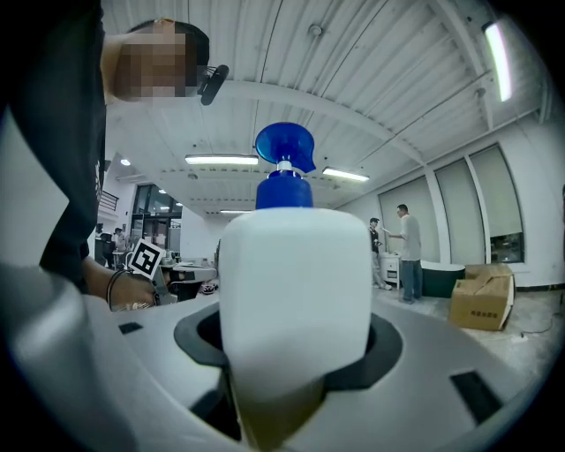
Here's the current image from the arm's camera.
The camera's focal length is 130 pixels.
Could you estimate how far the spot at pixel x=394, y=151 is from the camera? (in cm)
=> 198.6 cm
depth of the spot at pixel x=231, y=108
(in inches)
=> 49.8 in
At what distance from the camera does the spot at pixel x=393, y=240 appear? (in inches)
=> 117.9 in
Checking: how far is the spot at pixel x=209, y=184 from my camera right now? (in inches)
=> 127.7 in
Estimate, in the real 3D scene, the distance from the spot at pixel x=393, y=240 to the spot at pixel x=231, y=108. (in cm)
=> 437.9 cm
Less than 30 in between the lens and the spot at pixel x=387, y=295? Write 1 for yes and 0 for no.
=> 0
